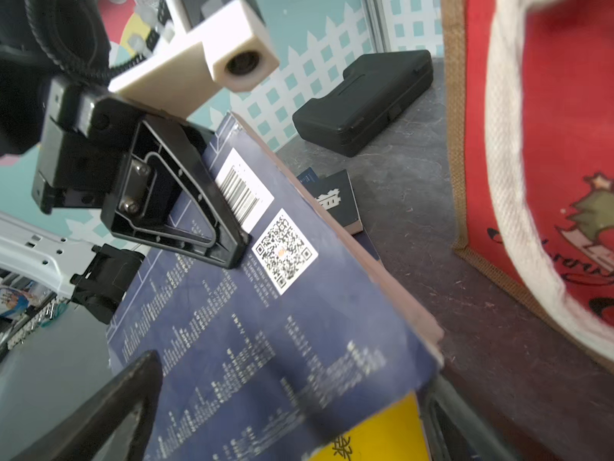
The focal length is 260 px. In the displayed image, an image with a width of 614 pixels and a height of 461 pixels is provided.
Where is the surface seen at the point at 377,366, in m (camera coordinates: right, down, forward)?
(0.022, 0.040, 0.083)

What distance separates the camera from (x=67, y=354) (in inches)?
19.70

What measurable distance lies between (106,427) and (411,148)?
47.3 centimetres

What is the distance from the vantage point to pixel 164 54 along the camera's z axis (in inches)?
4.81

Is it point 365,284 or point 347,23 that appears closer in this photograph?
point 365,284

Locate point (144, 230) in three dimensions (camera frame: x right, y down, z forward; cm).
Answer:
(-8.6, 0.0, 13.0)

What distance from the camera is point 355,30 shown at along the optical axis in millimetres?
697

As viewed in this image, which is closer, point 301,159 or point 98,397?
point 98,397

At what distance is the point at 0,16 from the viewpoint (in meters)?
0.120

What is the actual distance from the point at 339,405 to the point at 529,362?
0.220 metres

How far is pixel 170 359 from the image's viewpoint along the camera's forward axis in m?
0.138

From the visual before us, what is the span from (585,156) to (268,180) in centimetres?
17.1

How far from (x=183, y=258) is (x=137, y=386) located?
0.228 feet

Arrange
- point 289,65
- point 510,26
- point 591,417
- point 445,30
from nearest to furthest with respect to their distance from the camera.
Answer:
1. point 510,26
2. point 445,30
3. point 591,417
4. point 289,65

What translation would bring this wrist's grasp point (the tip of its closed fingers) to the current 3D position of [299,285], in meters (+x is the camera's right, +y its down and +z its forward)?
(0.003, -0.029, 0.004)

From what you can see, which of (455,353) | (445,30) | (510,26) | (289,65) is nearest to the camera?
(510,26)

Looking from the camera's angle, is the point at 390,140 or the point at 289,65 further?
the point at 289,65

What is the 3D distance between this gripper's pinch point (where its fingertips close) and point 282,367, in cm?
0.7

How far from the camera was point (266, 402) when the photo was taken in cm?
10.6

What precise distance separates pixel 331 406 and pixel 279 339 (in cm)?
2.8

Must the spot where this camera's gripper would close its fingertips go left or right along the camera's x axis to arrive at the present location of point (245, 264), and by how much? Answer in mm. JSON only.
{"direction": "left", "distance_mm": 21}

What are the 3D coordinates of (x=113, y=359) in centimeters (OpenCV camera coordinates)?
(-13.6, 8.4, 17.3)

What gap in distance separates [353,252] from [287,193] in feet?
0.115

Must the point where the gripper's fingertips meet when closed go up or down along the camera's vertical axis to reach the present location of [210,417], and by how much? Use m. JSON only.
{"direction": "down", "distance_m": 0.034}

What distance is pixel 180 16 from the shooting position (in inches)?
4.68

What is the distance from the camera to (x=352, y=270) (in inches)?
3.49

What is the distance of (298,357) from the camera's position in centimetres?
9.9
